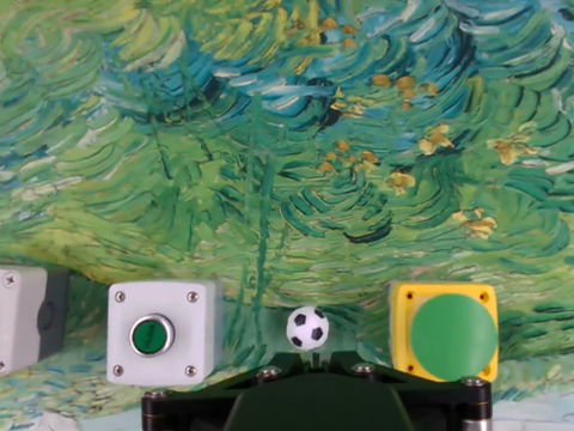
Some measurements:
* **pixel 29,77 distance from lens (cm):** 49.1
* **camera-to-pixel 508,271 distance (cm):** 45.2
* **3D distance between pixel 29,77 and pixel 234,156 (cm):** 19.3
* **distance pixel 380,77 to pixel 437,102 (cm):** 5.4
